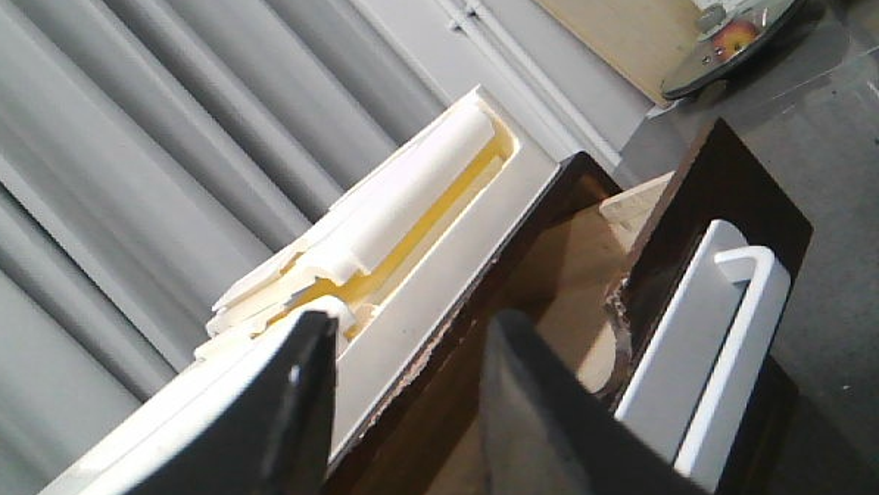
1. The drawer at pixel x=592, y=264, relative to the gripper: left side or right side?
right
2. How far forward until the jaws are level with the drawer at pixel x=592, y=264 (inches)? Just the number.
12.2
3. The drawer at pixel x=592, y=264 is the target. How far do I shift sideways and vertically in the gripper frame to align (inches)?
4.8 to the right, then 6.1 down
